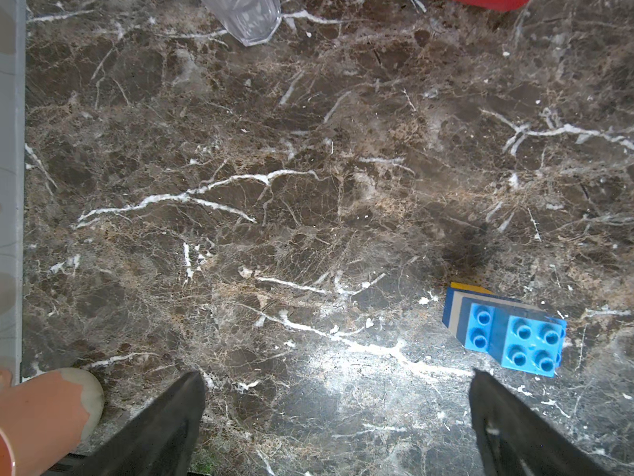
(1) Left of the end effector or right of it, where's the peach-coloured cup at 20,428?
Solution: left
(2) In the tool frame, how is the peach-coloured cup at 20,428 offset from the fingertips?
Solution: 296 mm left, 173 mm down, 85 mm forward
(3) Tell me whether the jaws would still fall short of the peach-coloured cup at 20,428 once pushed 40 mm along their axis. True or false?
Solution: true
